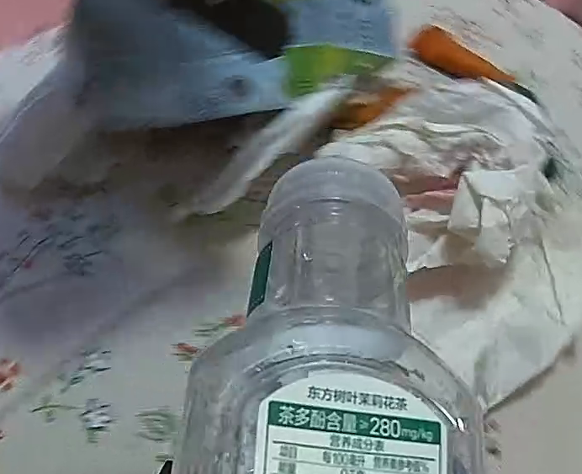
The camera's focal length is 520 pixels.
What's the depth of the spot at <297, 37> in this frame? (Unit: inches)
Approximately 6.8 in.

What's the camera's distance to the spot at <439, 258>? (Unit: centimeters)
Approximately 15.0 cm.

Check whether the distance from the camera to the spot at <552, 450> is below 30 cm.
Yes.

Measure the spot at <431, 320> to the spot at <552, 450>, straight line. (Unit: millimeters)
Approximately 55 mm.

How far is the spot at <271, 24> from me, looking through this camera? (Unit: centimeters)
Approximately 14.1 cm.

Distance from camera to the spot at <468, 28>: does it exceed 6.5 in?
Yes.

